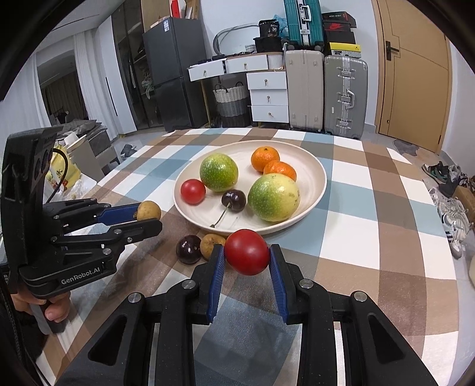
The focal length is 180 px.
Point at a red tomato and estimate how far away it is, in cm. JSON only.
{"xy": [246, 251], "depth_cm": 11.0}
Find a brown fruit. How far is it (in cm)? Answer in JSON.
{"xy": [207, 244], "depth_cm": 15.8}
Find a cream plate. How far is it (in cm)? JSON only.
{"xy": [205, 213], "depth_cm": 21.5}
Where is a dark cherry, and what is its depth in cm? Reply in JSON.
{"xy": [188, 252], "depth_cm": 15.8}
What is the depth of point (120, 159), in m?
1.72
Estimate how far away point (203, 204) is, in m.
0.23
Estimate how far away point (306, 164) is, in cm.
24.9
